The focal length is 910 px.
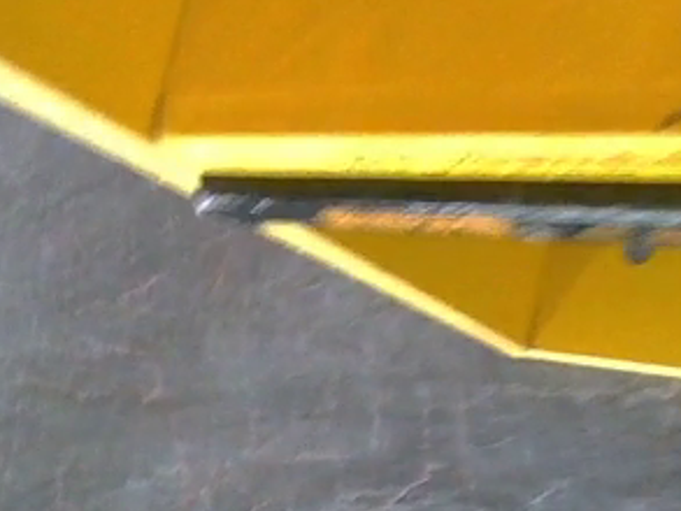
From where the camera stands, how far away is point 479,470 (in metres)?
0.296

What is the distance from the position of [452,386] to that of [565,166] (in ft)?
0.644

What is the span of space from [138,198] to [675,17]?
35.8cm

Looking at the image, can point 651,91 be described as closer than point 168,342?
Yes

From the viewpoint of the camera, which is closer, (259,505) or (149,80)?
(149,80)

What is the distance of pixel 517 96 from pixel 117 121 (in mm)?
72

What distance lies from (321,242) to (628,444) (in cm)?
12.6

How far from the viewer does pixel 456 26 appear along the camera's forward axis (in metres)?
0.135

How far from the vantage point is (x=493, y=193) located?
0.137 meters

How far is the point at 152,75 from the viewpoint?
0.547 feet

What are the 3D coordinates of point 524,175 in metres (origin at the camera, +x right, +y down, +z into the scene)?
(0.027, -0.012, 0.133)

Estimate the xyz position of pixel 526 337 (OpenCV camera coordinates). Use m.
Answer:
(0.060, 0.026, 0.285)

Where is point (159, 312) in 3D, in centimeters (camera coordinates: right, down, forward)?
(-7.8, 2.5, 41.1)

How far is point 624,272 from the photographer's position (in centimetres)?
27.5

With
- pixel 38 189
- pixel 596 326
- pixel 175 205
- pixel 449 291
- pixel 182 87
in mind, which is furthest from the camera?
pixel 38 189

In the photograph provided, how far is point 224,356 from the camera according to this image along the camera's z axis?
1.248 feet

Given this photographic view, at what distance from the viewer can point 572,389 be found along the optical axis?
0.285 metres

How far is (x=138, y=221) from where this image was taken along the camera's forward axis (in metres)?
0.439

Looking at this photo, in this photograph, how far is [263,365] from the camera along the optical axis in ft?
1.202

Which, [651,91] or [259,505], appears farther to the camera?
[259,505]

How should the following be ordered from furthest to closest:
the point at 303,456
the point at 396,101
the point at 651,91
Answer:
1. the point at 303,456
2. the point at 396,101
3. the point at 651,91
